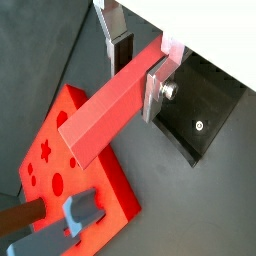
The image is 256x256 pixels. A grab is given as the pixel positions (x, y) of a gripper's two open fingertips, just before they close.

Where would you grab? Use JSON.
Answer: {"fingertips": [[76, 177], [97, 244]]}

